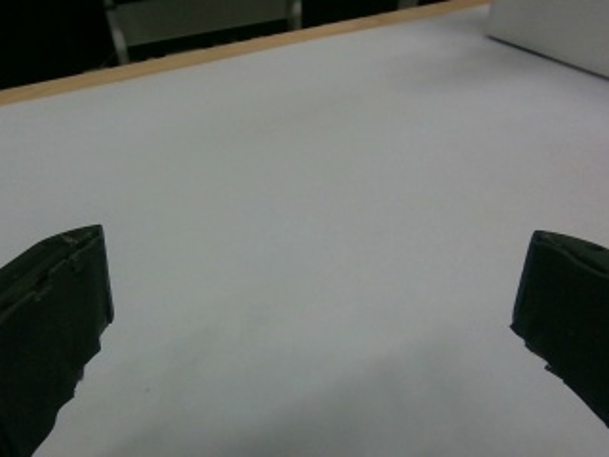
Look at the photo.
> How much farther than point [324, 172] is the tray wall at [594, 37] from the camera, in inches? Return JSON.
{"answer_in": 4.2}
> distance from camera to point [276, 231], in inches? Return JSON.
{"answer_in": 8.8}
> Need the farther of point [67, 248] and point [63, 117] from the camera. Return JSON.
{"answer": "point [63, 117]"}
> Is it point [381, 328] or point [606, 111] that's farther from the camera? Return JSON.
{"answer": "point [606, 111]"}
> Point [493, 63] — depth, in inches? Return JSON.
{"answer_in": 16.1}
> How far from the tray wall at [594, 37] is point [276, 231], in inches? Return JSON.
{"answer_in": 13.7}
